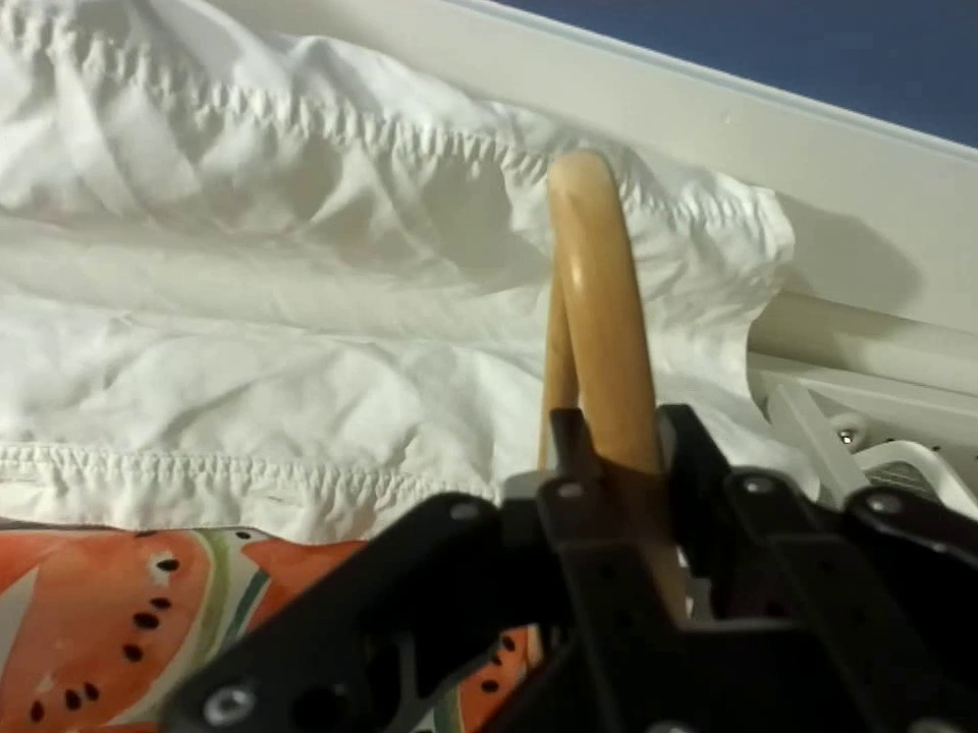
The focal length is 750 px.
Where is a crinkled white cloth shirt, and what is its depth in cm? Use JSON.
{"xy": [189, 235], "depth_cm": 25.9}
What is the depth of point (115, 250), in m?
0.264
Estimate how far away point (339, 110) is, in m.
0.237
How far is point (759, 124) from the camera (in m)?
0.315
